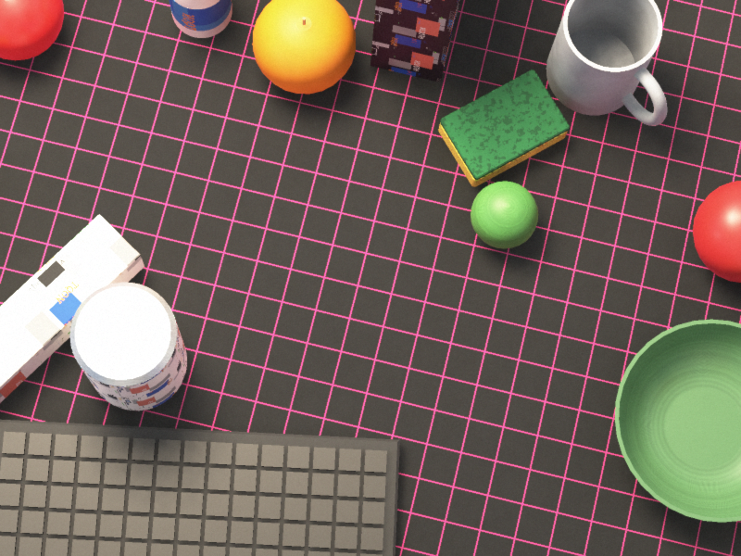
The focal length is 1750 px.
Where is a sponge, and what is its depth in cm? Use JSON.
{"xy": [503, 128], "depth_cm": 134.3}
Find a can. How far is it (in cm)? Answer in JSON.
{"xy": [129, 346], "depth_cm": 120.7}
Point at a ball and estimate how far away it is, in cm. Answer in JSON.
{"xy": [504, 215], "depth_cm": 130.1}
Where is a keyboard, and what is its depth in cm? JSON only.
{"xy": [193, 492], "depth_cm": 128.0}
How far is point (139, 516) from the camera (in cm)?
127.2
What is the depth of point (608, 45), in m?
1.39
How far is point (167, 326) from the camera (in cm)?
121.2
